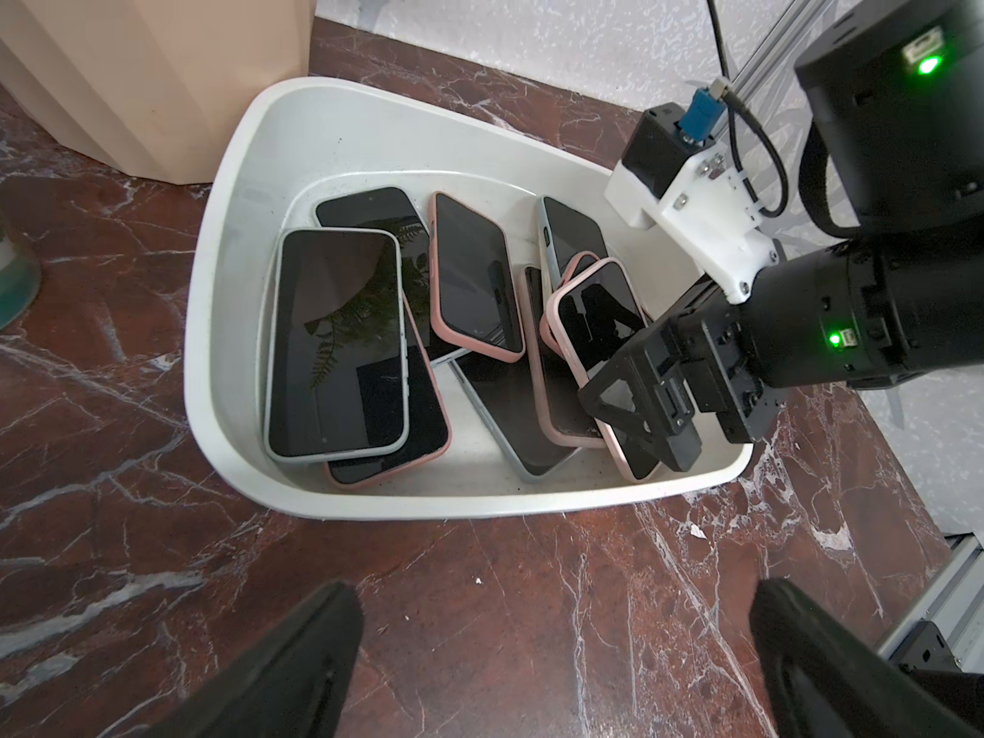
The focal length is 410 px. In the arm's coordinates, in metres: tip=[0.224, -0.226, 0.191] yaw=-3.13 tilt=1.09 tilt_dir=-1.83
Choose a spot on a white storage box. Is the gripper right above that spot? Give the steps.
White storage box: pixel (235, 320)
Going straight down, the gripper lands at: (410, 626)
Gap right in the image ≈ -0.119 m
Gap up in the image ≈ 0.125 m
Image right, in the arm's axes = (cos(yaw), sin(yaw)) = (cos(-3.13), sin(-3.13)) = (-1.000, -0.012)
Image up, in the arm's axes = (-sin(yaw), cos(yaw)) = (0.012, -1.000)
Move = gap right · image right + gap up · image up = -0.119 · (-1.000, -0.012) + 0.125 · (0.012, -1.000) = (0.120, -0.124) m
Target = tip + move = (0.224, -0.226) + (0.120, -0.124) = (0.344, -0.350) m
Distance to move = √(0.120² + (-0.124)²) = 0.173 m
Lined up (within 0.02 m)? 0.173 ≥ 0.02, so no
